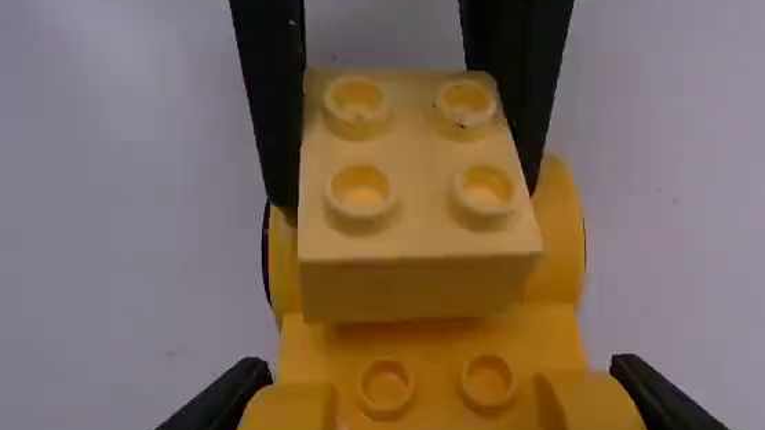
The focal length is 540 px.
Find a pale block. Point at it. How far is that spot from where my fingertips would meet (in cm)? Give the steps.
Where the fingertips would meet: pixel (446, 389), depth ~ 9.5 cm
Pale block: pixel (414, 185), depth ~ 7.8 cm
Forward = object depth - fingertip depth = 7.8 - 9.5 = -1.7 cm
Right of the fingertips ~ -0.5 cm
Down from the fingertips ~ -3.6 cm
Distance = sqrt(forward**2 + right**2 + down**2) = sqrt((-1.7)**2 + (-0.5)**2 + (-3.6)**2) = 4.0 cm
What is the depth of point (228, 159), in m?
0.143
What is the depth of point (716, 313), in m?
0.121
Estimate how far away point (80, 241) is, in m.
0.124
